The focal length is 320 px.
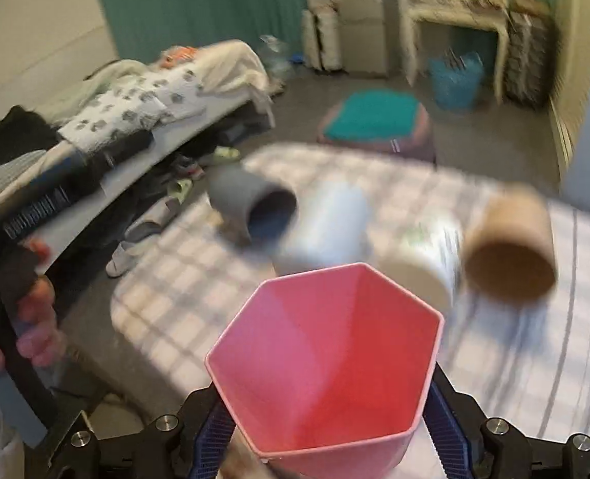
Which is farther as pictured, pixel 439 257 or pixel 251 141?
pixel 251 141

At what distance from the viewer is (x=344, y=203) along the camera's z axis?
28.8 cm

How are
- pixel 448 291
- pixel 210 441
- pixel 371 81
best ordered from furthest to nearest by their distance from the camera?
1. pixel 371 81
2. pixel 448 291
3. pixel 210 441

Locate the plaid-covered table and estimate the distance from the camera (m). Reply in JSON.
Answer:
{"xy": [538, 345], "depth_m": 0.204}

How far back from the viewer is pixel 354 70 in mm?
2475

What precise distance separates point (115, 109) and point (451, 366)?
1.411 m

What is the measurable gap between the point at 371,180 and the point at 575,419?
1.222 ft

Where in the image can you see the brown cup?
(510,247)

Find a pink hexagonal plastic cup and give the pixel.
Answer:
(333, 371)

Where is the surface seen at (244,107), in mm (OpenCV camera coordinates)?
(-334, -835, 1854)

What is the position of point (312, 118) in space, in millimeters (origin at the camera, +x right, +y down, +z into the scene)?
(96, -774, 1910)

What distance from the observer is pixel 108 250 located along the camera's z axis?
1363 mm

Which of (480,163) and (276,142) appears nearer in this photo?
(480,163)

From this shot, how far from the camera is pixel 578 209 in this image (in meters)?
0.959

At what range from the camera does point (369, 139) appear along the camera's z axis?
594 millimetres

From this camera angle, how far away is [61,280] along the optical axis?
1320 millimetres

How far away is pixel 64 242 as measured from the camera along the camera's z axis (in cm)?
102.6

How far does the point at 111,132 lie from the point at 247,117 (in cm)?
98.2

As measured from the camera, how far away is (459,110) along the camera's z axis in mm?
1730

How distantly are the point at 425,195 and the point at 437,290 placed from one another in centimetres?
18.6
